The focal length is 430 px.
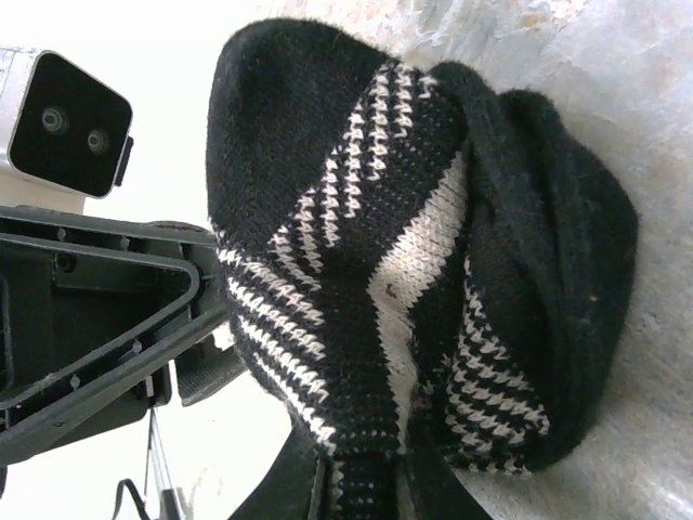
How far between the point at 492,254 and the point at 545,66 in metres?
0.044

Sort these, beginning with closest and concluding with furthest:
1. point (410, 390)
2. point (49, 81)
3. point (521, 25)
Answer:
point (410, 390), point (521, 25), point (49, 81)

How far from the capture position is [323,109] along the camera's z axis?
8.0 cm

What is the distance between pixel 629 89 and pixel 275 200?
0.067 meters

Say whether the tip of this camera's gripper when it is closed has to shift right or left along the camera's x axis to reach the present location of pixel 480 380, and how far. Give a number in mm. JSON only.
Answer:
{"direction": "right", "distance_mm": 22}

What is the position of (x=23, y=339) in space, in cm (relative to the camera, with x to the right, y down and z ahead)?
(-8.3, 2.0, 10.6)

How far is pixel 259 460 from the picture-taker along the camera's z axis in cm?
22.6

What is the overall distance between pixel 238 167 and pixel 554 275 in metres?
0.061

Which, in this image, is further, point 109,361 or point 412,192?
point 109,361

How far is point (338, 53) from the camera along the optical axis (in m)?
0.079

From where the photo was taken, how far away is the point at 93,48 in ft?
1.876

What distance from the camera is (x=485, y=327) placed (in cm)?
7.8

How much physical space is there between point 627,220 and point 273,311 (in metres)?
0.063

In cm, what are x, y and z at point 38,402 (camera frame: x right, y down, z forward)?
(-7.4, 3.3, 9.9)

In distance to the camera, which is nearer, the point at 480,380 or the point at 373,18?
the point at 480,380

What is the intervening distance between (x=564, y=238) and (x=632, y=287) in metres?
0.015

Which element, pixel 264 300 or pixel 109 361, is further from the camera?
pixel 109 361

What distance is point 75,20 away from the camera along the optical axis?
55.9 cm

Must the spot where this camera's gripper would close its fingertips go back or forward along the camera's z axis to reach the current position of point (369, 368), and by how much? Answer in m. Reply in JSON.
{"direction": "back", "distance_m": 0.024}

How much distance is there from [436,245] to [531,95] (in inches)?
1.38

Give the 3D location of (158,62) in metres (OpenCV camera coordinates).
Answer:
(-0.281, -0.290, 0.613)

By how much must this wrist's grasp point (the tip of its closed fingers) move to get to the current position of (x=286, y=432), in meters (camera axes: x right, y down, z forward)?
(-0.032, 0.045, 0.101)

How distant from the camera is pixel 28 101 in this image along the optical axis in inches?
5.50

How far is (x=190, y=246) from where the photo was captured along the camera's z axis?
4.24 inches

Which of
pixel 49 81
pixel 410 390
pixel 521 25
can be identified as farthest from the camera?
pixel 49 81

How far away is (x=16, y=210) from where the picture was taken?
0.341 feet

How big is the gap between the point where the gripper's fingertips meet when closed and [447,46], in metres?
0.099
